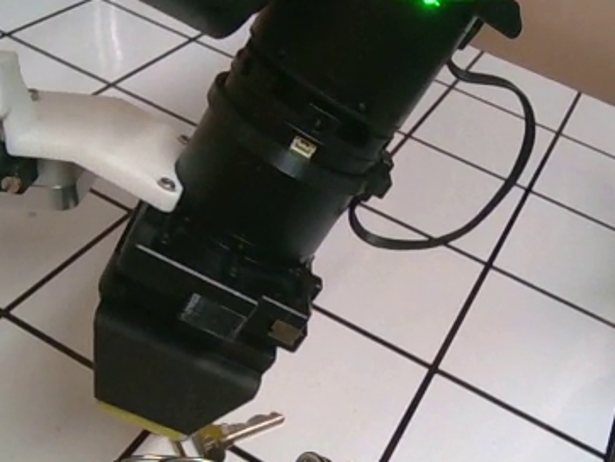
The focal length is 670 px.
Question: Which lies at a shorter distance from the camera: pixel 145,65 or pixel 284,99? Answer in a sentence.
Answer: Of the two, pixel 145,65 and pixel 284,99, the one nearest the camera is pixel 284,99.

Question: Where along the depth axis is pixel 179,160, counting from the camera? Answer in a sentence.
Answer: The distance between the lens and pixel 179,160 is 216 mm.

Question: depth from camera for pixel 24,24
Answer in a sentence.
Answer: Pixel 24,24 appears at a camera distance of 550 mm.

